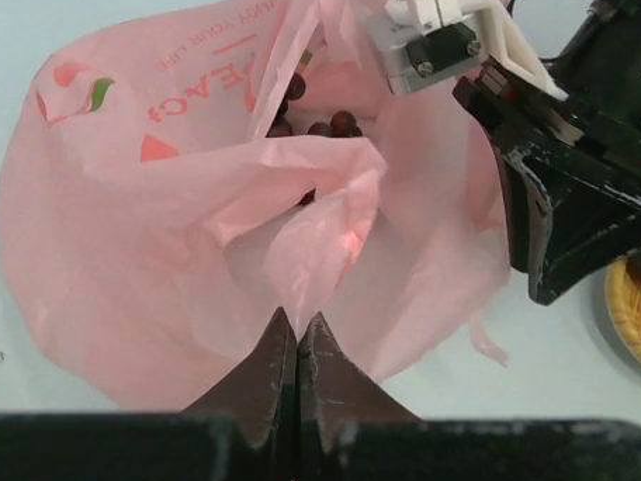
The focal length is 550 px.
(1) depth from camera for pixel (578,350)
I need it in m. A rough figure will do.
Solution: 0.38 meters
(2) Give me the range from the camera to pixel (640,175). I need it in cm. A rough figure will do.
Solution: 25 centimeters
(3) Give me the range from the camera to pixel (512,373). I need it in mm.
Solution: 372 millimeters
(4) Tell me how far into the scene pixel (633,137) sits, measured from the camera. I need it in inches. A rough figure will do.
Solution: 9 inches
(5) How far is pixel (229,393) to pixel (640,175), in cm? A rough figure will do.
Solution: 23 centimeters
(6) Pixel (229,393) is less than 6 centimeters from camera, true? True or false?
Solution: false
